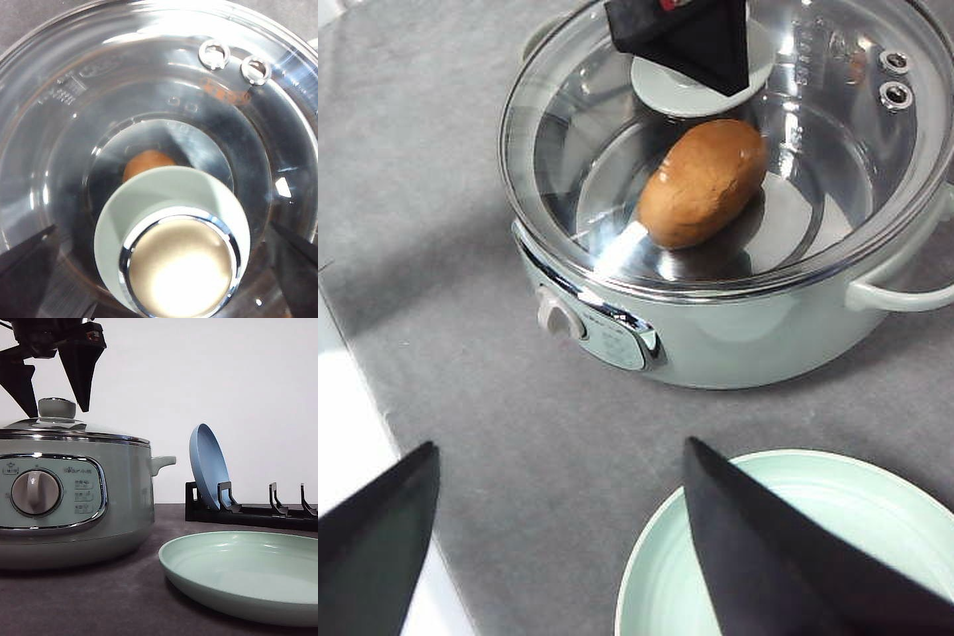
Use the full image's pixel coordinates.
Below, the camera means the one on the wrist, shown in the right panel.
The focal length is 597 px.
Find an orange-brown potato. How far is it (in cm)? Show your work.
Pixel: (703, 182)
Edge pixels: (651, 235), (756, 130)
Size in pixels = √((756 - 651)² + (235 - 130)²) = 148 px
Real size ≈ 8.8 cm
Distance = focal length · real size / size in pixels = 597 · 8.8 / 148 = 35.5 cm
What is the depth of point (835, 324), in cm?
31.1
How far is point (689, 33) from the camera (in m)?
0.28
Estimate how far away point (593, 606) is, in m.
0.36
